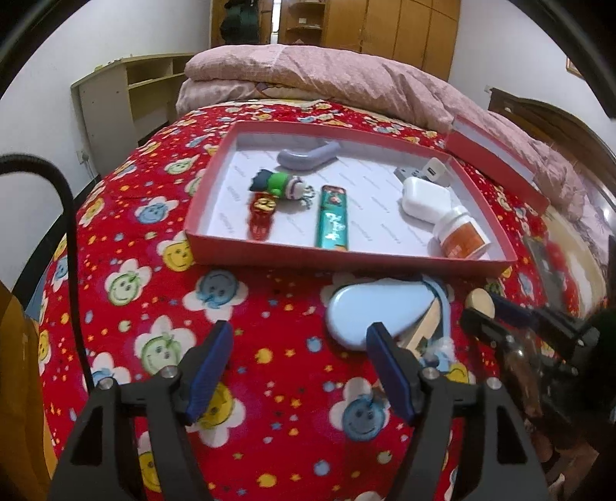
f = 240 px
[request] Where along the depth axis is the teal box at (332, 223), counting from the camera in millimetres?
[reply] 171 mm.
[request] quick check: the pink quilt at (346, 77) or the light blue oval case at (375, 312) closer to cam?
[reply] The light blue oval case is nearer the lens.
[request] Depth estimate for the wooden strip at (427, 328), please. Use millimetres.
[reply] Around 131 mm.
[request] What's nearer the camera in this picture, the spot at (243, 266) or the spot at (308, 417)?
[reply] The spot at (308, 417) is closer.
[request] Hey, which is nearer the camera, the spot at (486, 203) or the spot at (202, 238)?
[reply] Going with the spot at (202, 238).
[request] How far does the camera sit from the spot at (361, 257) in millimetres?
[reply] The spot at (361, 257) sits about 138 mm away.
